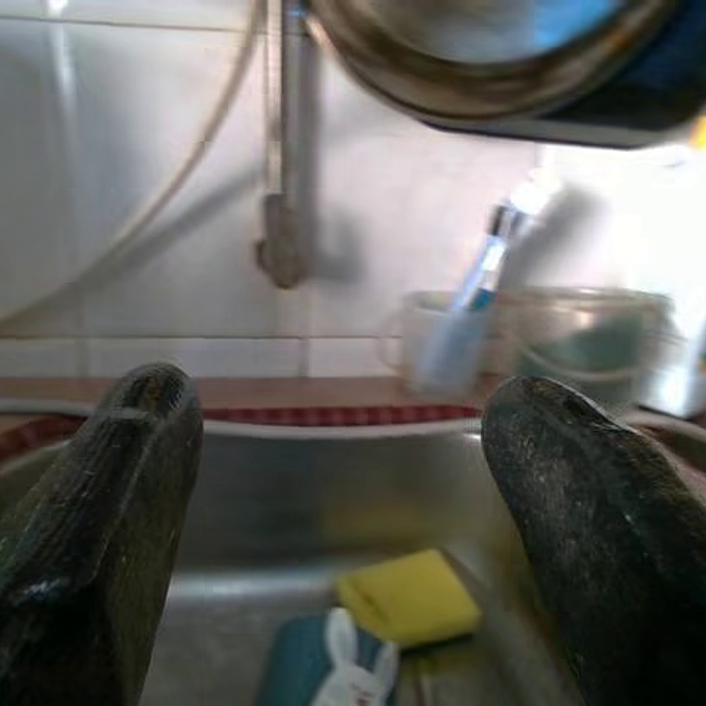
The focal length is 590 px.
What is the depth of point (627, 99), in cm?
43.3
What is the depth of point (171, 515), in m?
0.08
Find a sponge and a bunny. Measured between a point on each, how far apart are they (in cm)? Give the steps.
Sponge: at (411, 594), depth ≈ 44.8 cm
Bunny: at (346, 668), depth ≈ 33.0 cm
Gap in the image plane ≈ 5.8 cm
Depth gap = 44.8 - 33.0 = 11.8 cm
Straight-line distance = √(gap in the image plane² + depth gap²) = √(5.8² + 11.8²) = 13.1 cm
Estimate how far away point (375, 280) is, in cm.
49.9
